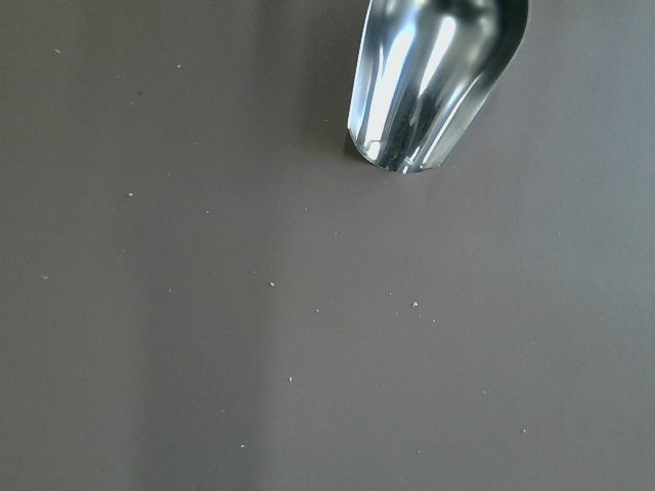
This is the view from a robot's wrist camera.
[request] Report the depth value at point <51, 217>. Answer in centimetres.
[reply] Approximately 33.5 centimetres
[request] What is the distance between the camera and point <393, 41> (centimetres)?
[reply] Approximately 30.5 centimetres
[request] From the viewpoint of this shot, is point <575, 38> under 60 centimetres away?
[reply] Yes
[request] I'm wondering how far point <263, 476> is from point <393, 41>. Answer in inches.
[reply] Approximately 12.4 inches
